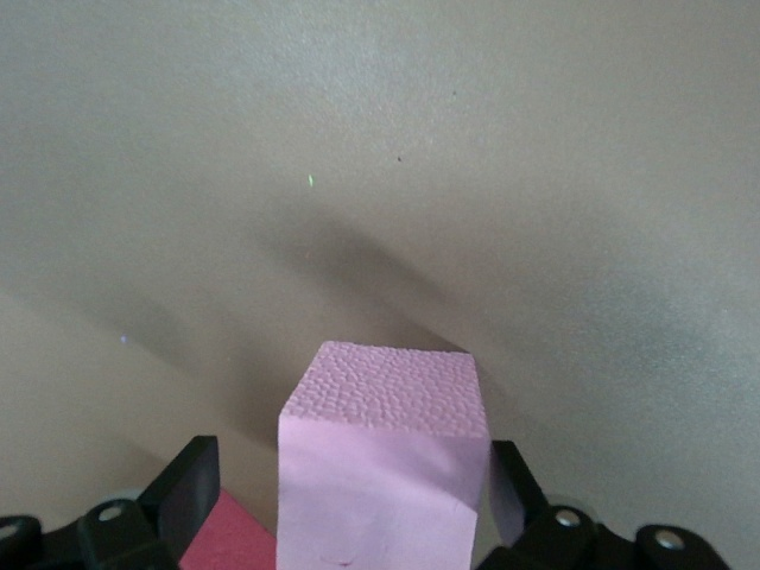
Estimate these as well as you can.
With zero at the image's left edge, would a horizontal ruler reading at the loose pink block at pixel 386,463 exceed one at the red block at pixel 225,540? -> yes
Which way would you flick the red block at pixel 225,540, left or right from the camera's view, to widen its gap to the loose pink block at pixel 386,463? -> left
